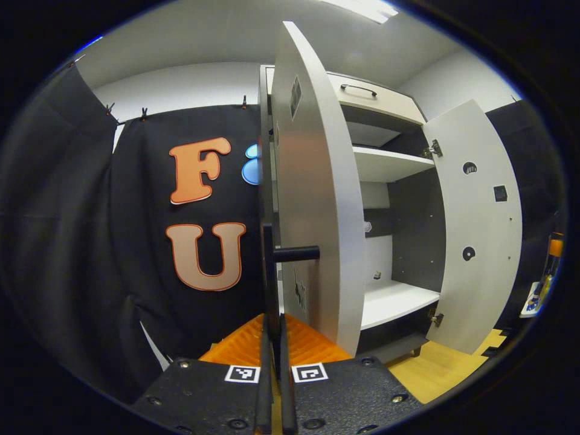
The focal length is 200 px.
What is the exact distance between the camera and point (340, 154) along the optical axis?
7.5 cm

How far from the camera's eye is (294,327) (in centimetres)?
10.0

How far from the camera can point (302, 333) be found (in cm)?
9.1

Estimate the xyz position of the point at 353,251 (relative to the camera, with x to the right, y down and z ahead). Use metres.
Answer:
(0.026, 0.015, 0.073)

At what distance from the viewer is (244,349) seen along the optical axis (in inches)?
2.78

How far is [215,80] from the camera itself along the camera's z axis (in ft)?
0.636

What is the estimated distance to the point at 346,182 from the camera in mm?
75

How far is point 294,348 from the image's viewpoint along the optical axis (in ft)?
0.235

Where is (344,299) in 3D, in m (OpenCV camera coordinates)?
(0.023, 0.038, 0.071)

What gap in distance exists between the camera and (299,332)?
9.2 cm

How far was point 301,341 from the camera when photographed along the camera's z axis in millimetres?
80

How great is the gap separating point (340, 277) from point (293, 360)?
0.149ft

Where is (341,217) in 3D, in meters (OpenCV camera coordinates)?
(0.020, 0.000, 0.073)
